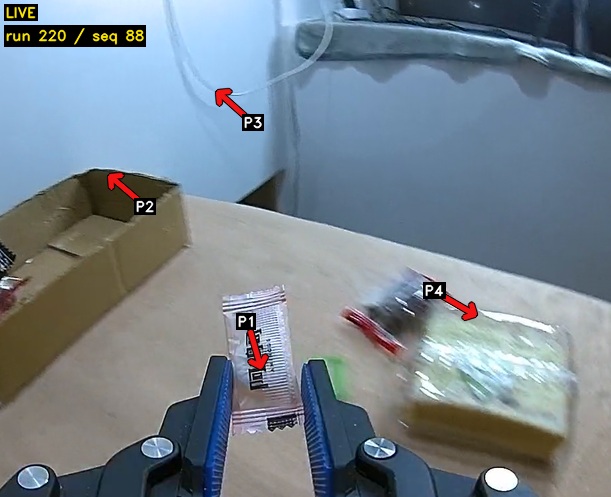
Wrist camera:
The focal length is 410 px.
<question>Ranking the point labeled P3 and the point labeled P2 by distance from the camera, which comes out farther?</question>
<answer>The point labeled P3 is more distant.</answer>
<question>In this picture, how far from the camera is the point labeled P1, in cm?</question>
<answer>Approximately 12.4 cm.</answer>
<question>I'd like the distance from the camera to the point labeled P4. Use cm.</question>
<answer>Roughly 25.7 cm from the viewpoint.</answer>
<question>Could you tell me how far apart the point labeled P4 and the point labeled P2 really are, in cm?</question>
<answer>Approximately 38.7 cm.</answer>
